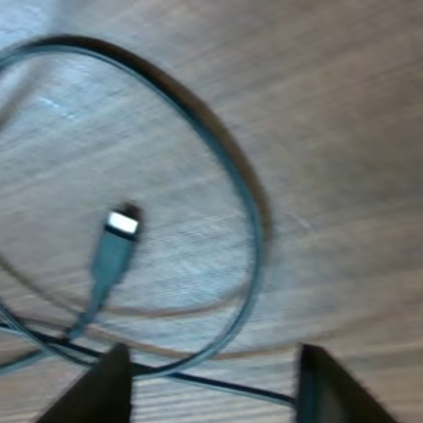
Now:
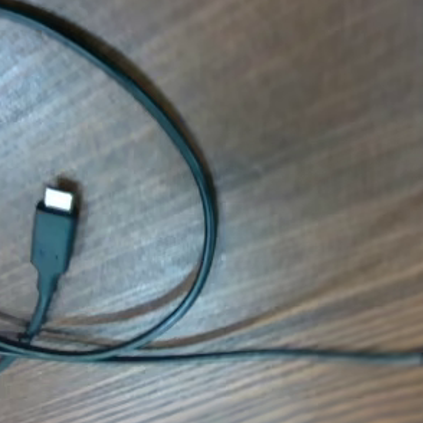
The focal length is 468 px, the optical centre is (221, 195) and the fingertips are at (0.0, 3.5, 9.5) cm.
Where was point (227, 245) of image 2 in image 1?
[267, 286]
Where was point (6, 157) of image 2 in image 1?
[84, 179]
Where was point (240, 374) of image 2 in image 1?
[260, 403]
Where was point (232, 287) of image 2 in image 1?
[265, 324]
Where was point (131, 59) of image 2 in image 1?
[215, 115]
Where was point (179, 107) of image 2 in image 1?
[247, 161]
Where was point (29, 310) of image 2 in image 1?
[79, 309]
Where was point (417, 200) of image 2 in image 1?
out of view
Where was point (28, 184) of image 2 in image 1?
[98, 205]
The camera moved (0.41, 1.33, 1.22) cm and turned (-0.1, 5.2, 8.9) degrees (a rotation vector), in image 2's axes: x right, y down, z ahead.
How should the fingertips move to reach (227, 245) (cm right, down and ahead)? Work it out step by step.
Same point in image 1: (267, 286)
Lens distortion: small
With the camera's turn undone = (267, 286) rotated by (0.1, -5.2, -8.9) degrees = (238, 280)
Shift in y = 280 - 245 = 35 px
Pixels from centre = 280 - 195 = 85 px
Depth = (focal length · move down - pixels from centre · move ahead) / shift = (468 · 1.33 - 85 · 1.22) / 35 = (622.44 - 103.7) / 35 = 518.74 / 35 = 14.8 cm
Right of the camera = (x - centre x) · depth / focal length = (227 - 221) · 14.8 / 468 = 0.2 cm
Down from the camera = (y - centre y) · depth / focal length = (245 - 195) · 14.8 / 468 = 1.6 cm
Offset = (right, down, depth) - fingertips = (0.2, 1.6, 14.8) - (0.0, 3.5, 9.5) = (0.2, -1.9, 5.3) cm
Between the fingers? no
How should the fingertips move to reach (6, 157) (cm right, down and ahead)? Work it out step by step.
Same point in image 1: (84, 179)
Lens distortion: small
With the camera's turn undone = (84, 179) rotated by (0.1, -5.2, -8.9) degrees = (36, 203)
Shift in y = 203 - 157 = 46 px
Pixels from centre = 203 - 195 = 8 px
Depth = (focal length · move down - pixels from centre · move ahead) / shift = (468 · 1.33 - 8 · 1.22) / 46 = (622.44 - 9.76) / 46 = 612.68 / 46 = 13.3 cm
Right of the camera = (x - centre x) · depth / focal length = (6 - 221) · 13.3 / 468 = -6.1 cm
Down from the camera = (y - centre y) · depth / focal length = (157 - 195) · 13.3 / 468 = -1.1 cm
Offset = (right, down, depth) - fingertips = (-6.1, -1.1, 13.3) - (0.0, 3.5, 9.5) = (-6.1, -4.6, 3.8) cm
Between the fingers? no
